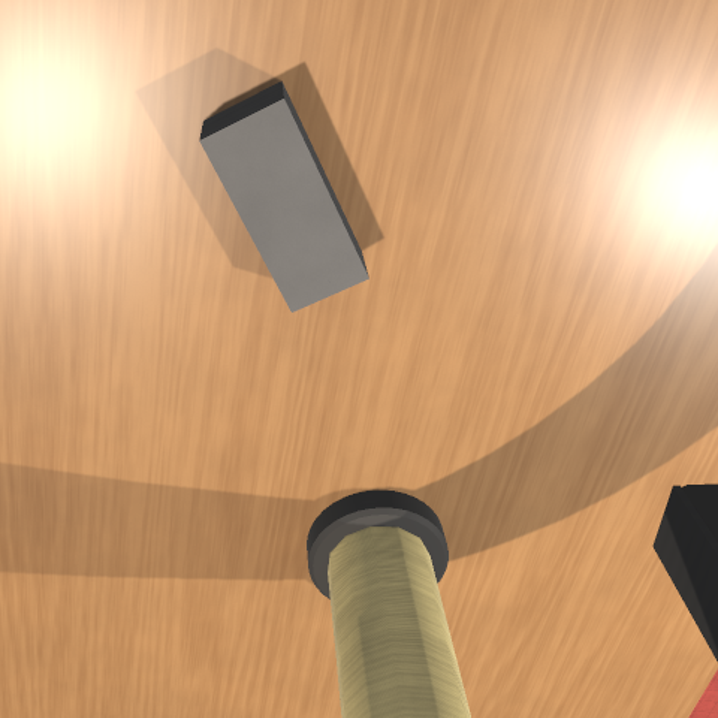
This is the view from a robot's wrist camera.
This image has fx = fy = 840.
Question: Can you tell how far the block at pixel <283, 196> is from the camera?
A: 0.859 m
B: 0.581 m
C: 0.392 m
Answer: C

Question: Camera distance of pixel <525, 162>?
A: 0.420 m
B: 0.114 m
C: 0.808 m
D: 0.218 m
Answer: A

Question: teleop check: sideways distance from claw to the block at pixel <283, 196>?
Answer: 0.012 m to the right

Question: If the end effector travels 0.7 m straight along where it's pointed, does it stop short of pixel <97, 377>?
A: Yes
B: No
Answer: B

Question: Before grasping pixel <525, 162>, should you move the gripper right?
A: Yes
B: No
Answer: A

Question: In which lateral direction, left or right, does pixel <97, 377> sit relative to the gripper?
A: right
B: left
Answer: B

